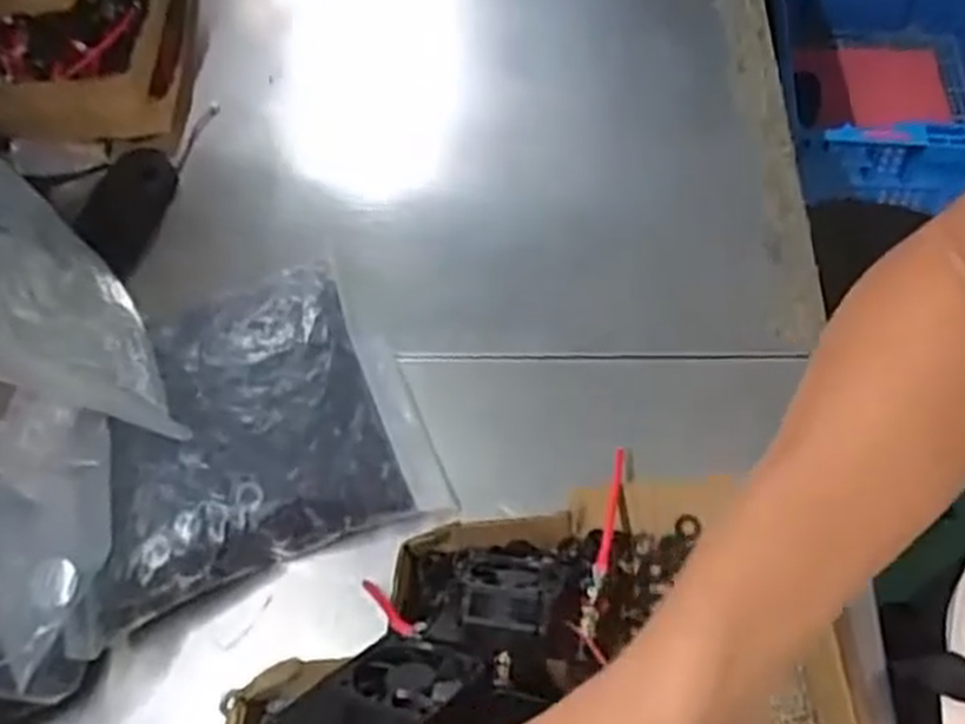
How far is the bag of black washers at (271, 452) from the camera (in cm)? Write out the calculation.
Endpoints: (98, 597), (435, 459)
Actual size ≈ 22.8 cm
Size in pixels = √((435 - 98)² + (597 - 459)²) = 364 px
Focal length ≈ 920 px
Depth = focal length · actual size / size in pixels = 920 · 22.8 / 364 = 57.6 cm
